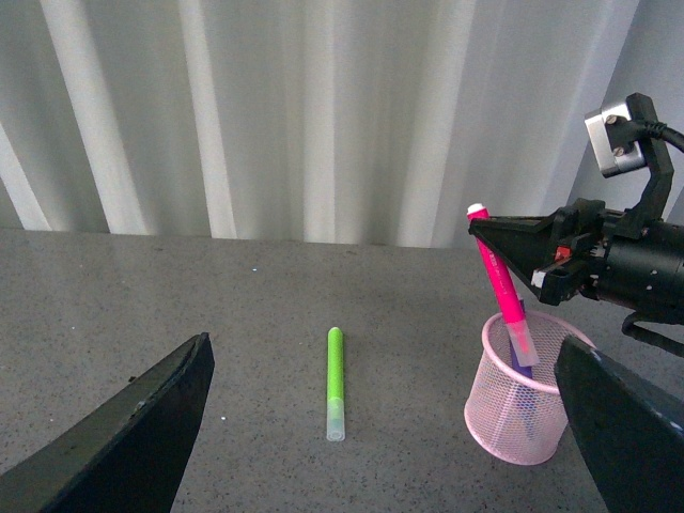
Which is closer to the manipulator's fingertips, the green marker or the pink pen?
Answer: The pink pen
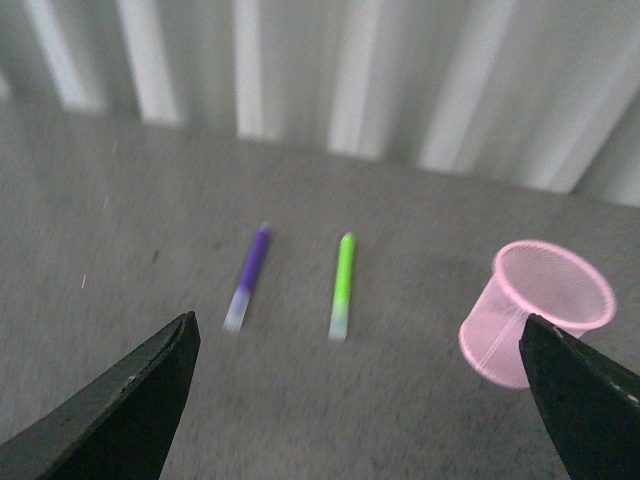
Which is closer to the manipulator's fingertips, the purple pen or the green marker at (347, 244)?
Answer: The purple pen
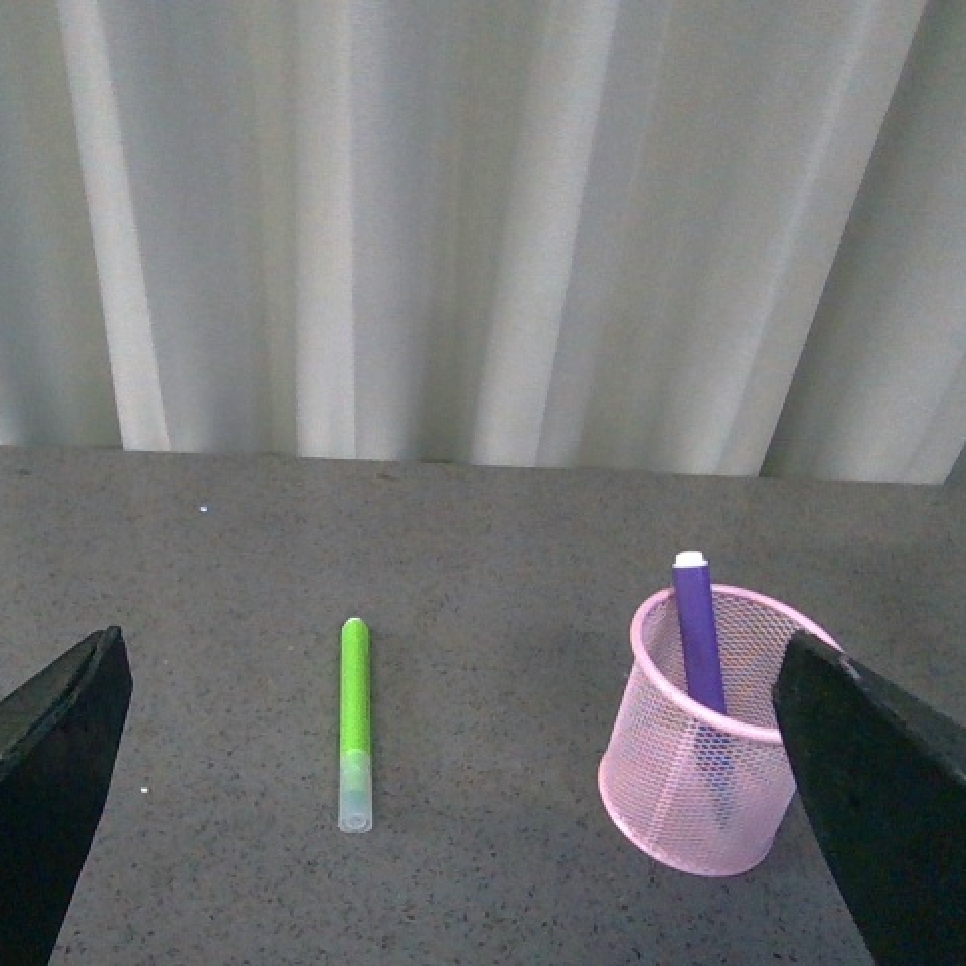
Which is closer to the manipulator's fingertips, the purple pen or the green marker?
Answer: The purple pen
